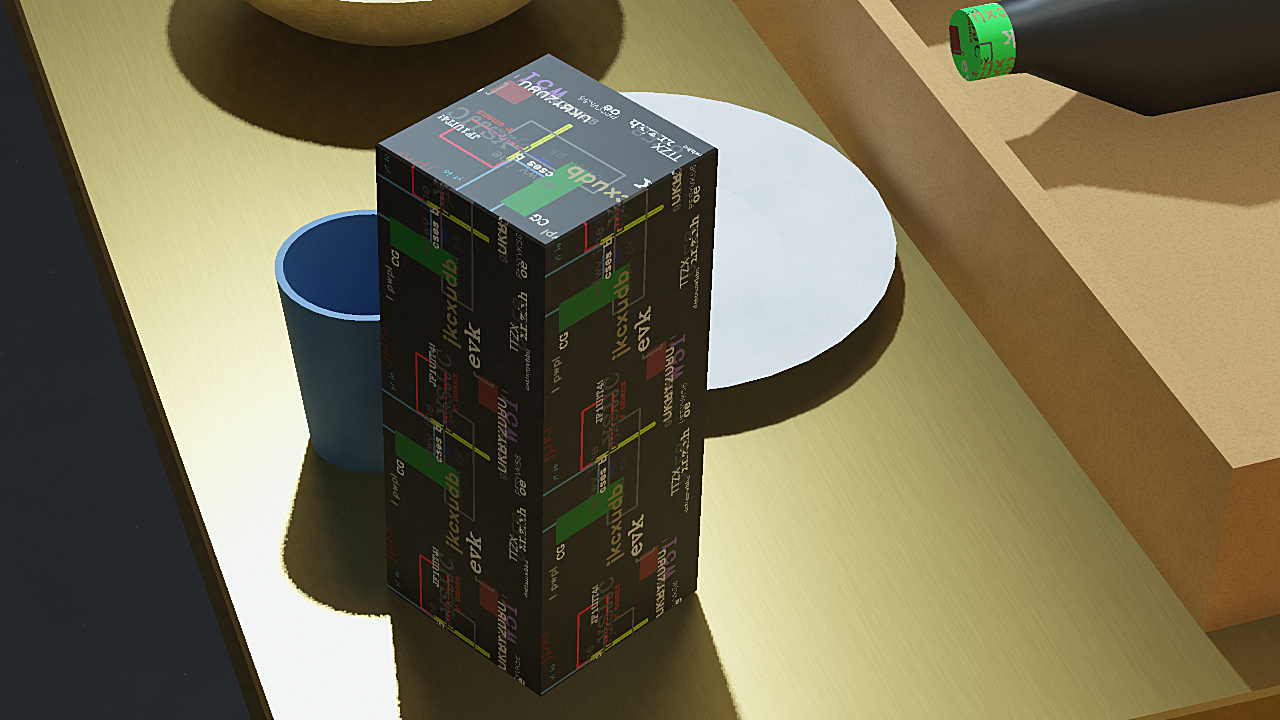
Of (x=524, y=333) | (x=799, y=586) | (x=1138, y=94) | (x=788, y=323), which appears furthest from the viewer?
(x=1138, y=94)

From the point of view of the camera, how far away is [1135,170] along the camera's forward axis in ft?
4.561

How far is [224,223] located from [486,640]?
277 millimetres

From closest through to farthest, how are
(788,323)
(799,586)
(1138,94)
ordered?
(799,586) → (788,323) → (1138,94)

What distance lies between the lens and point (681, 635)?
116.5cm

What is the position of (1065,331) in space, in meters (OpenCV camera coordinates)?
(0.156, -0.010, 1.231)

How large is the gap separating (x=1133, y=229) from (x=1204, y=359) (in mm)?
87

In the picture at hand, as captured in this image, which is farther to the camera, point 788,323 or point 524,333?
point 788,323

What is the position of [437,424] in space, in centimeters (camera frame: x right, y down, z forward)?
(-6.7, 2.1, 110.9)

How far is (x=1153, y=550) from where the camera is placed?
1198 millimetres

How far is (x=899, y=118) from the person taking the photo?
4.391ft

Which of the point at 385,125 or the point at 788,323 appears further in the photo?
the point at 385,125

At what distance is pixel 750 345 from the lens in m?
1.277

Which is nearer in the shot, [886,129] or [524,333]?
[524,333]

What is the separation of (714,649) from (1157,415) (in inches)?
6.91

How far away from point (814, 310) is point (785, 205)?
75 millimetres

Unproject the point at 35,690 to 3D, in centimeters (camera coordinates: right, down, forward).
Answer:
(-42.8, 23.4, 237.7)

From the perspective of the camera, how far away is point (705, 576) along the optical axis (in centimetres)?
118.9

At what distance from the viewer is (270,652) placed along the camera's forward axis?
3.782 feet

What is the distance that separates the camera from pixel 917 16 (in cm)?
148.0

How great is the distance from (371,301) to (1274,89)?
16.35 inches

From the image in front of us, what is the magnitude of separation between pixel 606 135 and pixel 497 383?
8.7cm

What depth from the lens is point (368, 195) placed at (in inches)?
53.83
